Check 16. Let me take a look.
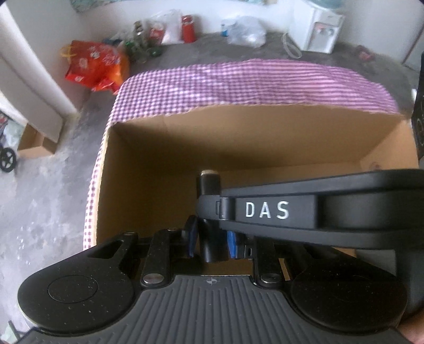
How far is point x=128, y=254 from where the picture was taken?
about 0.075 metres
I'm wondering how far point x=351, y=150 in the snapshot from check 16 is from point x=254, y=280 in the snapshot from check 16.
about 0.261 metres
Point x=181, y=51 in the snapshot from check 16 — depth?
about 0.971 metres
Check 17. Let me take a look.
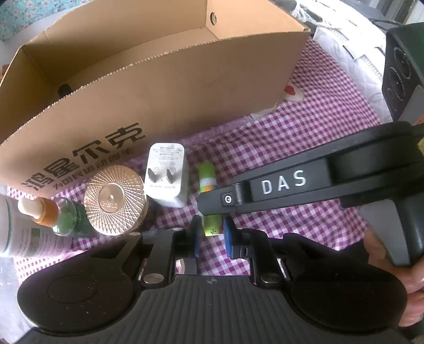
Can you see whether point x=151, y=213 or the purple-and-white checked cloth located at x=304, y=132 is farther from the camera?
the purple-and-white checked cloth located at x=304, y=132
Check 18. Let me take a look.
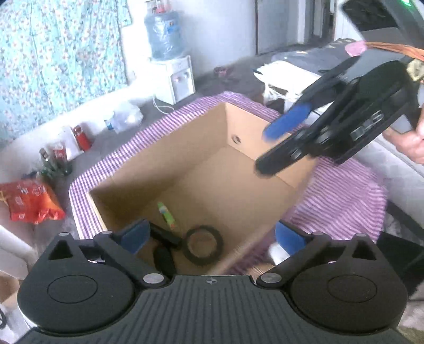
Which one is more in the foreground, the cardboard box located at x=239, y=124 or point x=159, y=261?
point x=159, y=261
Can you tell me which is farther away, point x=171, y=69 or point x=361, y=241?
point x=171, y=69
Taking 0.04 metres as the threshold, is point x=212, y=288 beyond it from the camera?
yes
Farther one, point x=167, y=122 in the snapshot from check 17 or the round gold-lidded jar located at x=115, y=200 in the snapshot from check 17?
point x=167, y=122 in the snapshot from check 17
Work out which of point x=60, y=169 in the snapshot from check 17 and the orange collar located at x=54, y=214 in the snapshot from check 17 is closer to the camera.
the orange collar located at x=54, y=214 in the snapshot from check 17
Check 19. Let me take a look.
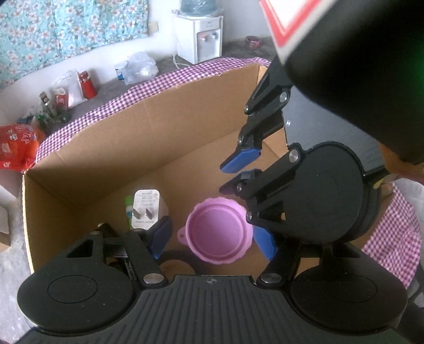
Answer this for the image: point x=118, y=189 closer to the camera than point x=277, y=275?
no
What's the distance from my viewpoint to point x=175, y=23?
about 0.988 metres
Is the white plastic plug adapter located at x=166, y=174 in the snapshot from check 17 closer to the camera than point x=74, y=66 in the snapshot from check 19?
yes
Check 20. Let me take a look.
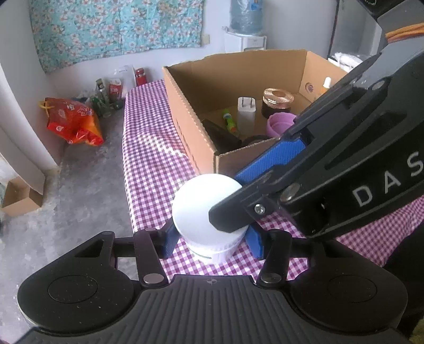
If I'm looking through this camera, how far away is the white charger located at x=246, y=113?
about 0.286 metres
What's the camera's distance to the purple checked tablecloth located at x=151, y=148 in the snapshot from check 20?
about 0.318 metres
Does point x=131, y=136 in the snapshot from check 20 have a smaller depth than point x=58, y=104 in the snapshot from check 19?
yes
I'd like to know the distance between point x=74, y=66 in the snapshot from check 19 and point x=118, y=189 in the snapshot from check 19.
about 1.176 metres
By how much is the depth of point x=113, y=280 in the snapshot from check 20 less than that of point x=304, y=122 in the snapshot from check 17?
0.171 metres
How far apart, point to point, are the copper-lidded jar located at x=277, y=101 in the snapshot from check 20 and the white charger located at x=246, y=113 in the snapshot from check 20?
about 0.052 metres
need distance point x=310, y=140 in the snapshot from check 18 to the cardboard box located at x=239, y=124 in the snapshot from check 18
about 0.216 metres
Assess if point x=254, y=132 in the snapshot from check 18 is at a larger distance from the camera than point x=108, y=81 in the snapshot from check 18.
no
